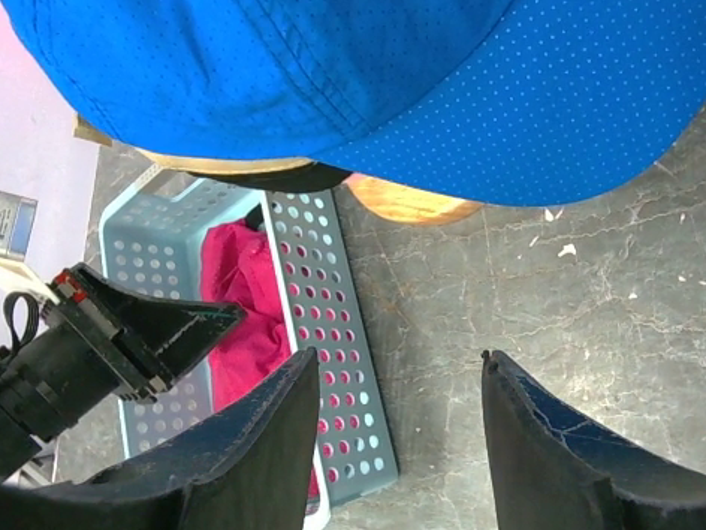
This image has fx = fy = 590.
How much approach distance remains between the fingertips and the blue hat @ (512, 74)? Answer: Approx. 0.117 m.
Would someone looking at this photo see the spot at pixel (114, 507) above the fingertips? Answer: No.
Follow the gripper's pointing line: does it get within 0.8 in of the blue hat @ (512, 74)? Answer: No.
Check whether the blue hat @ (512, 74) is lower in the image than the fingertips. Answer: No.
